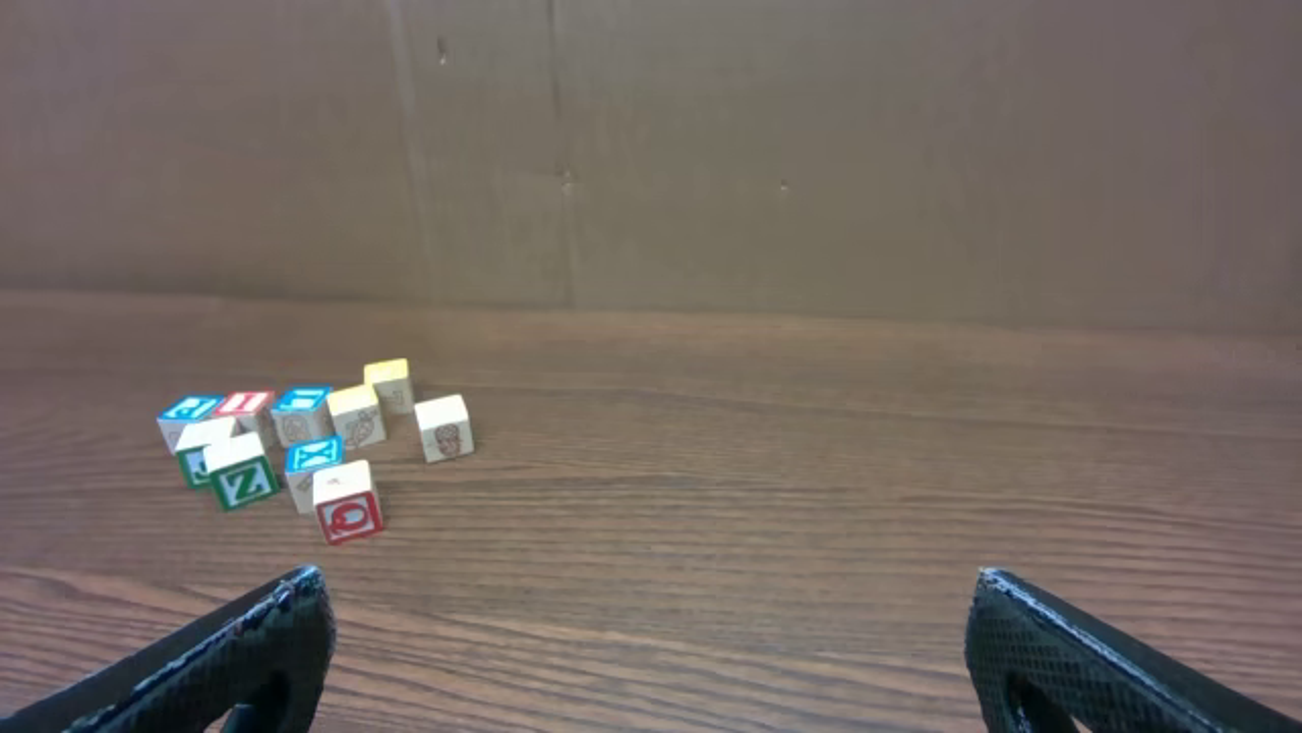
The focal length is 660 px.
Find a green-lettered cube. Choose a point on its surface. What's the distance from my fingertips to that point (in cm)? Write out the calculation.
Where the fingertips would meet: at (643, 606), depth: about 9.5 cm
Green-lettered cube: at (241, 477), depth: about 38.6 cm
Ahead = object depth - fingertip depth = 38.6 - 9.5 = 29.1 cm
Right of the fingertips: about -23.8 cm
Down from the fingertips: about 3.2 cm
Distance = sqrt(ahead^2 + right^2 + down^2) = sqrt(29.1^2 + (-23.8)^2 + 3.2^2) = 37.7 cm
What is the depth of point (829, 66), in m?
0.519
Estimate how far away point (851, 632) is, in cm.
30.1
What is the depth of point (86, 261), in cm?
72.2
